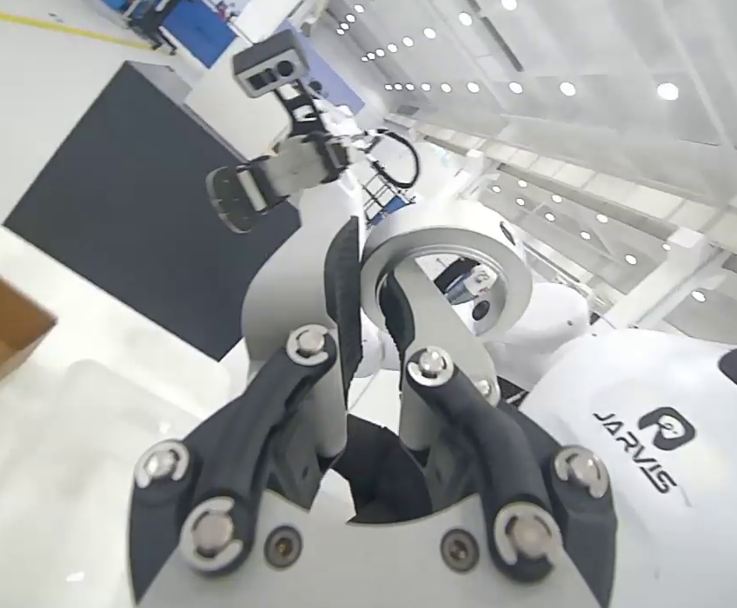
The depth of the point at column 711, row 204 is 4.92 m.
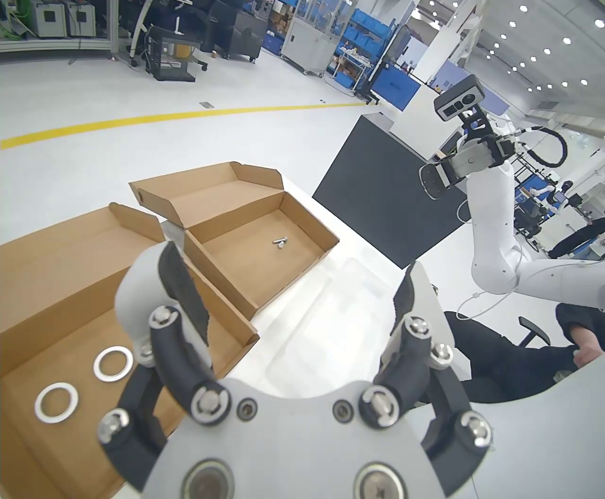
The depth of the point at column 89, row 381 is 0.29 m.
